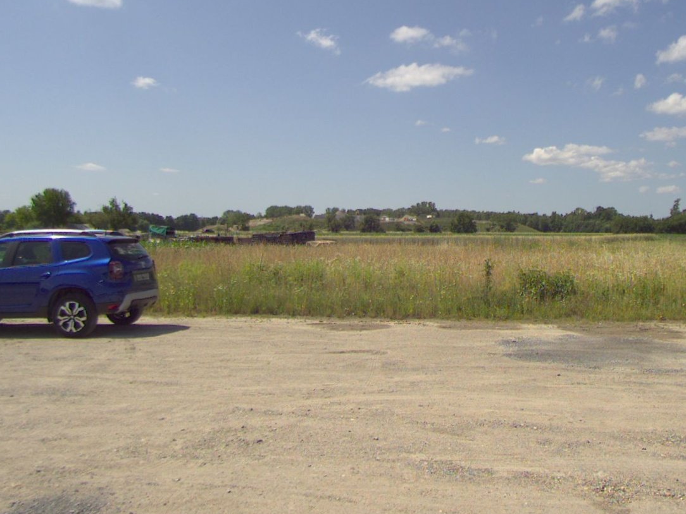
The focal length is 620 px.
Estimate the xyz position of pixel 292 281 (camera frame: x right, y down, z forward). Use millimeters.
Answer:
(-1082, 509, 13858)

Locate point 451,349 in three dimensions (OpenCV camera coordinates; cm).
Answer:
(151, 123, 858)

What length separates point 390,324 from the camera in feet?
35.6

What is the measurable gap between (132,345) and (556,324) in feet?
22.9

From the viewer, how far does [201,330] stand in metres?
9.98

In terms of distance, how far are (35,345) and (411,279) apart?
282 inches

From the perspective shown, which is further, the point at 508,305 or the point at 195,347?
the point at 508,305

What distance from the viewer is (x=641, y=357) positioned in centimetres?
801

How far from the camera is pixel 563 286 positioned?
13.1m

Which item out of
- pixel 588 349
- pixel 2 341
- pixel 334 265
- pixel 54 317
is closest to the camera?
pixel 588 349

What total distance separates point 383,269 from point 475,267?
7.68 ft

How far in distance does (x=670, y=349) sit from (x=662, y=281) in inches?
174

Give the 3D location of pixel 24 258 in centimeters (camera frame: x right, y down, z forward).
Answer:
(-507, 1, 1045)

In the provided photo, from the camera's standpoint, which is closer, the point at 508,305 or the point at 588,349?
the point at 588,349

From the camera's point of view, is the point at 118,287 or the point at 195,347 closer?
the point at 195,347

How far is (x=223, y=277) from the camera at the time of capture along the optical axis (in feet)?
46.2

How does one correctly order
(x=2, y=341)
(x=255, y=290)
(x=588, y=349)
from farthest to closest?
1. (x=255, y=290)
2. (x=2, y=341)
3. (x=588, y=349)

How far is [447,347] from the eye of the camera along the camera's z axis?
8621mm

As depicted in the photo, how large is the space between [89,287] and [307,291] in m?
4.66

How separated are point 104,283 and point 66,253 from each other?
761 mm

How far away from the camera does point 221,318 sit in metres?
11.6

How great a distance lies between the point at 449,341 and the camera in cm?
916

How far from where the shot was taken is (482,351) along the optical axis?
847cm
